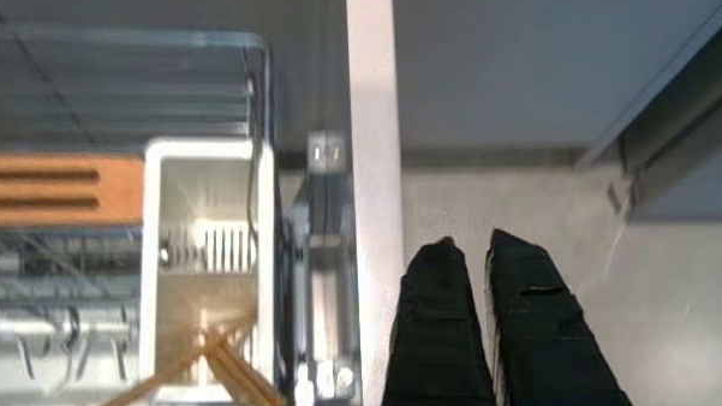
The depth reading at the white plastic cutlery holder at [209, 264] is 48.2 centimeters.
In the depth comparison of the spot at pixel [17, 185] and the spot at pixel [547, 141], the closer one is the spot at pixel [17, 185].
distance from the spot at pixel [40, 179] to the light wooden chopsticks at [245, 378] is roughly 17.6 centimeters
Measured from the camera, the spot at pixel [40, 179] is 48.8 centimeters away.
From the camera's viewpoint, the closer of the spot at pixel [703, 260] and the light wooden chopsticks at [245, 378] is the light wooden chopsticks at [245, 378].
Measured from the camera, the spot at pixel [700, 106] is 84.9 centimeters away.
